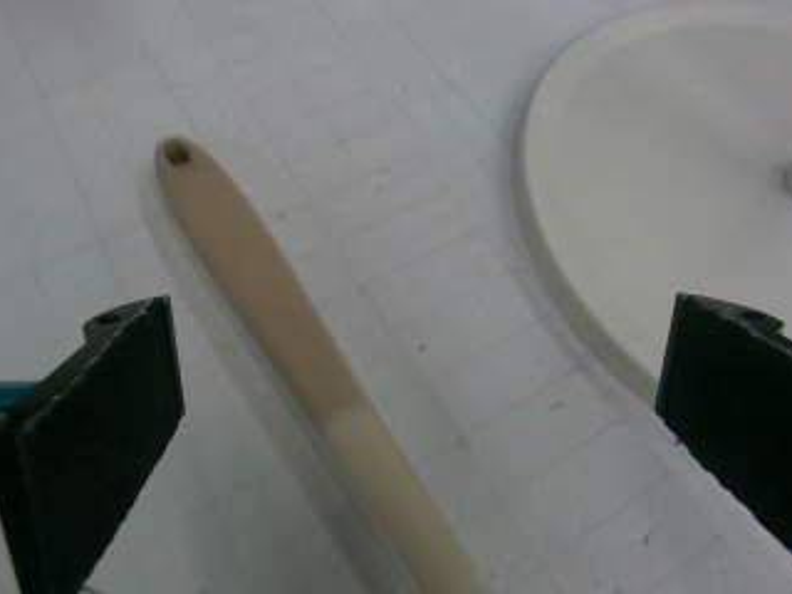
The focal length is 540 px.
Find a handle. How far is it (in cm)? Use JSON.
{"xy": [216, 219], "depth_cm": 17.3}
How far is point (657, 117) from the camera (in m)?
0.204
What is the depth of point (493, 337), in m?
0.173
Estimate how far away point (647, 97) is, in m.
0.209
